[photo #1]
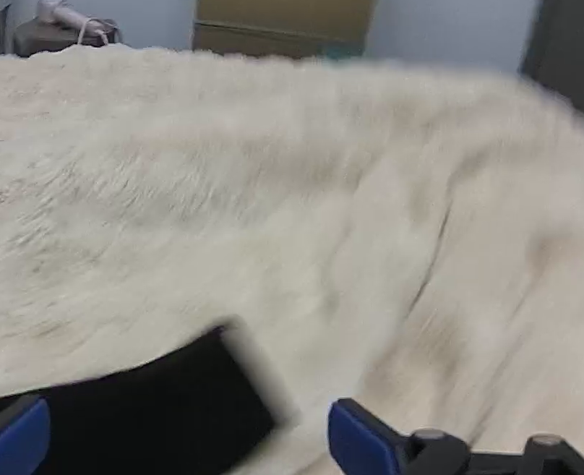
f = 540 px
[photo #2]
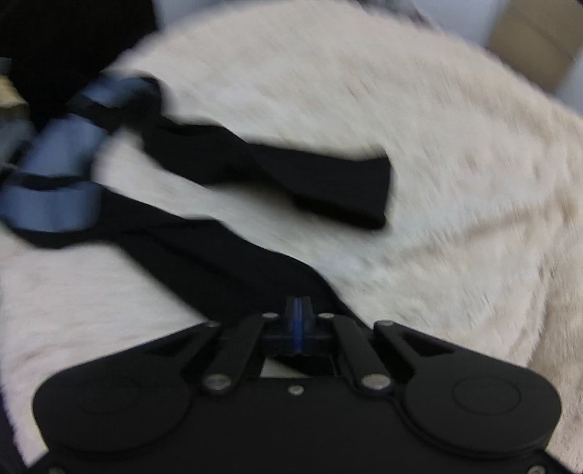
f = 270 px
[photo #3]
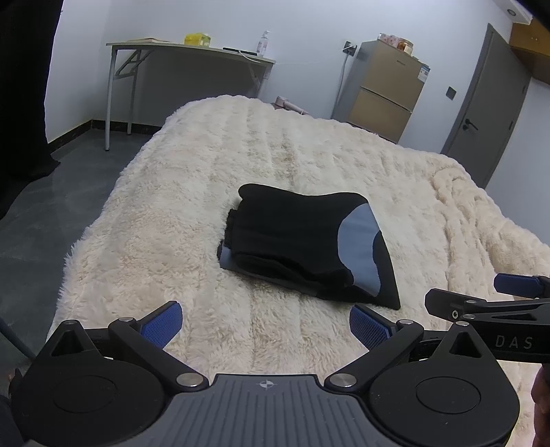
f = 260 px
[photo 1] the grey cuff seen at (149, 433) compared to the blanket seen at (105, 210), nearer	the grey cuff
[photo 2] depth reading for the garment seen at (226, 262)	21.6 cm
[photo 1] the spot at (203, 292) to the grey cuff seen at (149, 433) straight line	11.8 cm
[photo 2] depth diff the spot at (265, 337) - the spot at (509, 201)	-17.3 cm
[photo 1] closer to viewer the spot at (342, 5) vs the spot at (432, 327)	the spot at (432, 327)
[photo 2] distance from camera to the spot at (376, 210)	23.8 cm
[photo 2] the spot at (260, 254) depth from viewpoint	22.2 cm
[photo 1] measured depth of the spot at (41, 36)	128.0 cm
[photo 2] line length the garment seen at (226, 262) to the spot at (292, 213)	7.3 cm
